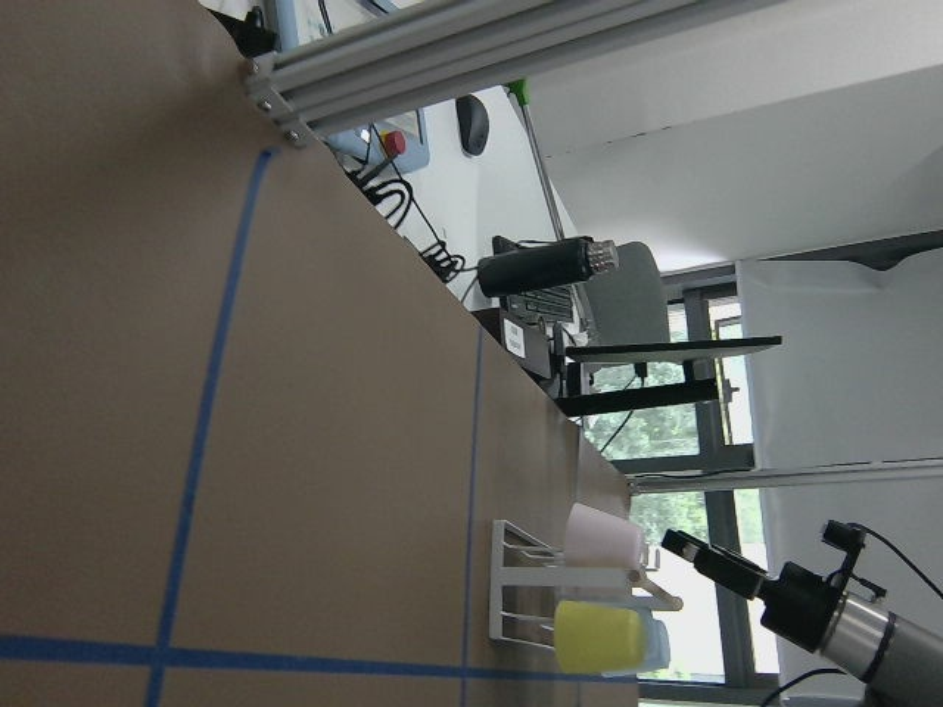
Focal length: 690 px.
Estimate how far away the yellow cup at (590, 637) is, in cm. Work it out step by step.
Physical size ≈ 9.7 cm
Opposite edges: (554, 637), (646, 637)
Size in pixels = 646 − 554 = 92 px
Distance from the camera = focal length × physical size ÷ size in pixels = 690 × 9.7 ÷ 92 = 72.7 cm
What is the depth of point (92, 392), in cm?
36.5
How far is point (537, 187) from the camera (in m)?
1.373
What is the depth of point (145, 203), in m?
0.414
